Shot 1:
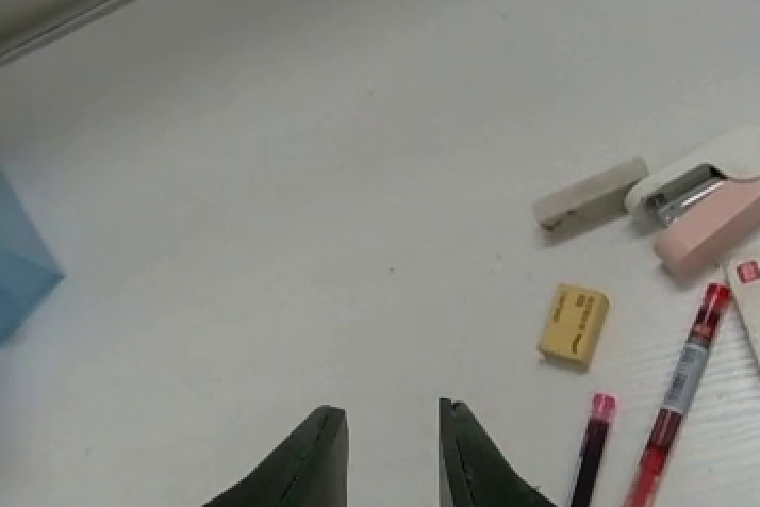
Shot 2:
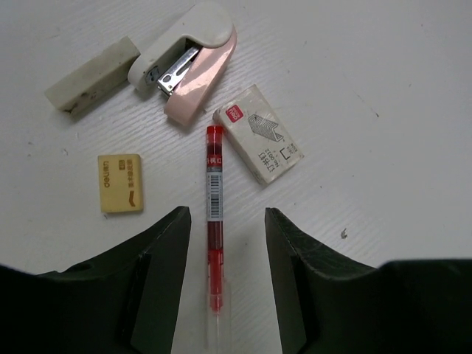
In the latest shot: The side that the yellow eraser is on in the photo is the left.
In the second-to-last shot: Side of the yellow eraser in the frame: right.
